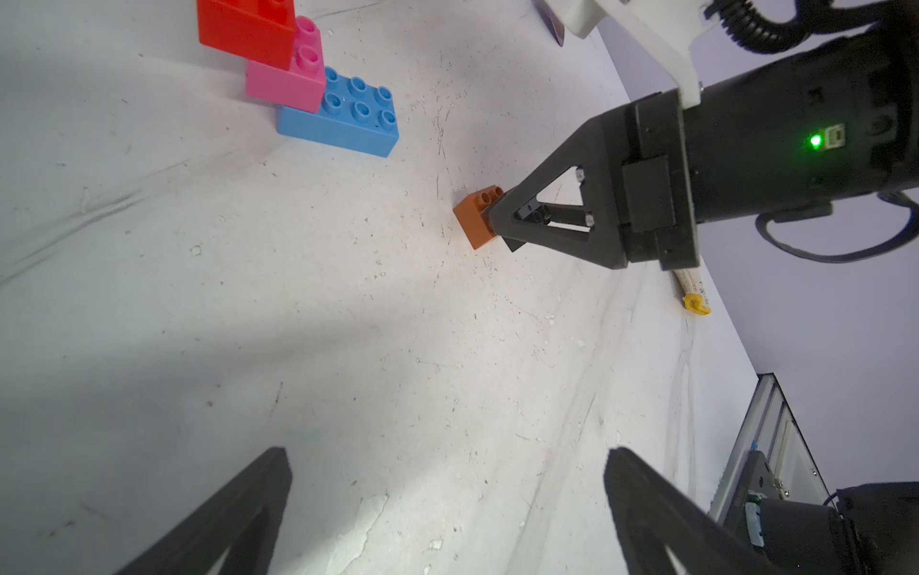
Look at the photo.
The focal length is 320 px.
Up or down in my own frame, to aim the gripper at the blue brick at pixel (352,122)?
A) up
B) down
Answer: A
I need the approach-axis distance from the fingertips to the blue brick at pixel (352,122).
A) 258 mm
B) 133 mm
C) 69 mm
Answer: B
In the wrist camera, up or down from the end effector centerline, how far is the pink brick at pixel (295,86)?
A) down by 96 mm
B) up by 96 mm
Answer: B
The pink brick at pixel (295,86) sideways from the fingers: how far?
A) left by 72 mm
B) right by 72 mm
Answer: A
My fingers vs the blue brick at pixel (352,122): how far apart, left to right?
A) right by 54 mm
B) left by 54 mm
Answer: B
